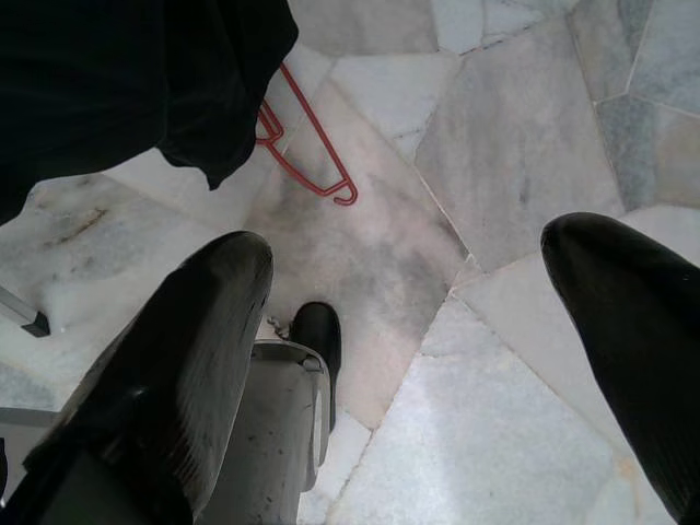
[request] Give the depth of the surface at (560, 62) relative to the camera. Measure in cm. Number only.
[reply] 67.2
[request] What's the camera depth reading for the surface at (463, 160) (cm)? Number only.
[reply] 66.1
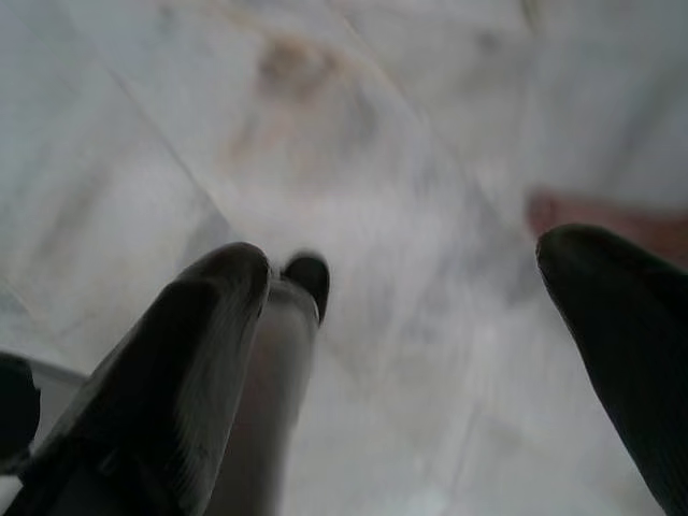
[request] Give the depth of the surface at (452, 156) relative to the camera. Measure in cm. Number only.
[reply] 62.8
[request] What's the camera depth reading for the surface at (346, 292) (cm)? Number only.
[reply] 63.5
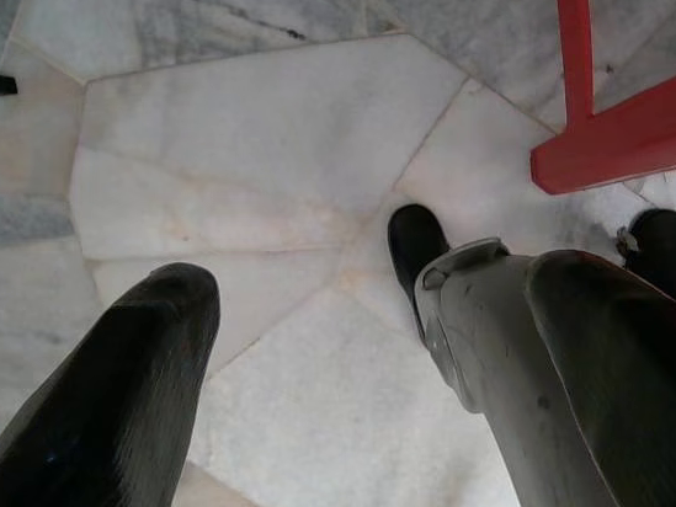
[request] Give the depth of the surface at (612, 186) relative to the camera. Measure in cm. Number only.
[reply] 60.3
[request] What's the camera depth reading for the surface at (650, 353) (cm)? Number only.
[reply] 6.7
